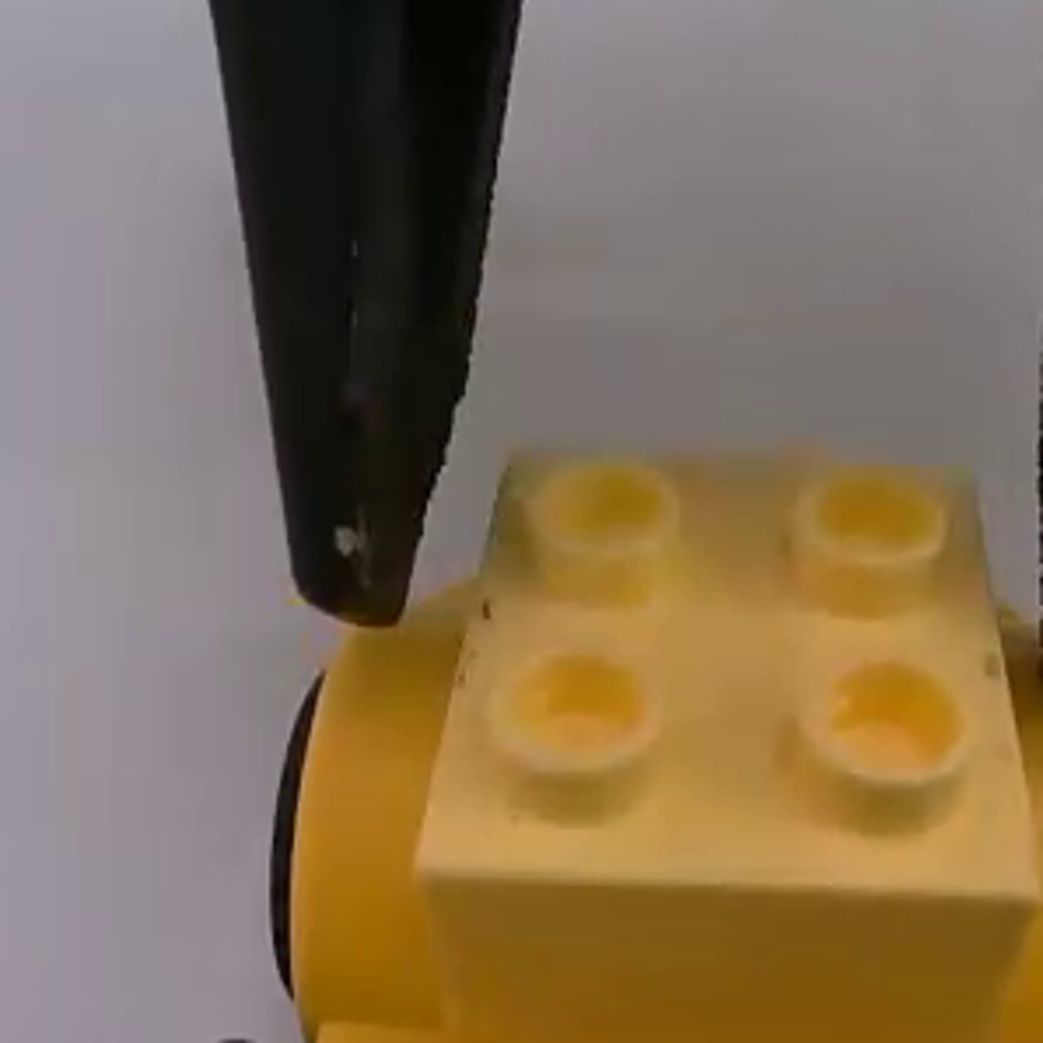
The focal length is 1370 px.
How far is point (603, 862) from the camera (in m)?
0.073
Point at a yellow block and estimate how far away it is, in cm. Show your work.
Location: (722, 834)
Endpoints: (438, 753), (1019, 775)
Size in pixels = √((1019 − 438)² + (775 − 753)²) = 581 px
Real size ≈ 3.3 cm
Depth = focal length × real size / size in pixels = 1370 × 3.3 / 581 = 7.8 cm
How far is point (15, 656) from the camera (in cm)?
13.0
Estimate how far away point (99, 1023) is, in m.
0.108
